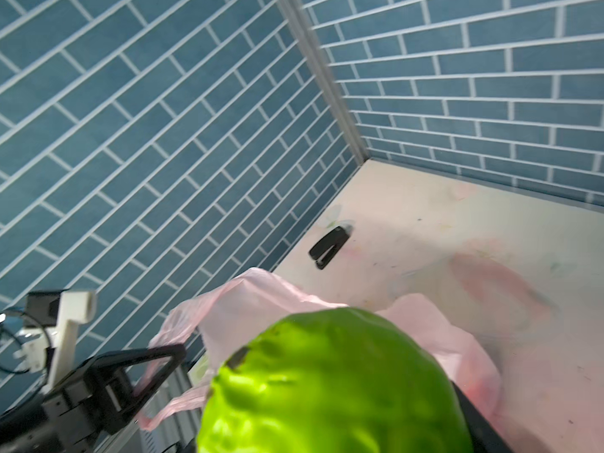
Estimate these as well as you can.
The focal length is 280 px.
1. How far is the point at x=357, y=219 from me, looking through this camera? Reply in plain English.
Relative to the camera, the point at x=357, y=219 sits at a depth of 71 cm.
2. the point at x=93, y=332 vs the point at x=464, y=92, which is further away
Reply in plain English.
Seen from the camera, of the point at x=93, y=332 and the point at x=464, y=92 the further one is the point at x=93, y=332.
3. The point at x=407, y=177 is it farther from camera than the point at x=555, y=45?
Yes.
